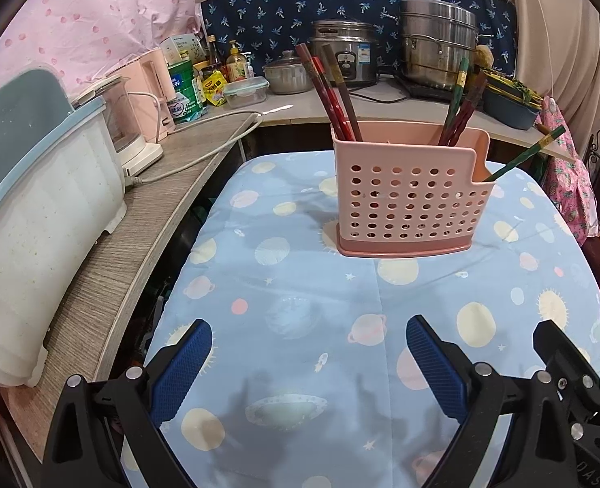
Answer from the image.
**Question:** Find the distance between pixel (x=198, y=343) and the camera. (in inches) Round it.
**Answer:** I'd estimate 4 in.

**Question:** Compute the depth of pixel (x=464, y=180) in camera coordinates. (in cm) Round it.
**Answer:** Maybe 20 cm.

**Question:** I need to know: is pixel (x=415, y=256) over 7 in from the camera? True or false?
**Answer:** True

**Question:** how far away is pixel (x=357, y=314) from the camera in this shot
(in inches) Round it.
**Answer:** 10 in or so.

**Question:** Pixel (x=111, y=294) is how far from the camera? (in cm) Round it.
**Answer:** Depth: 22 cm.

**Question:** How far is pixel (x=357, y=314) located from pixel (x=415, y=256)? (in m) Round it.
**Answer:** Approximately 0.10 m.

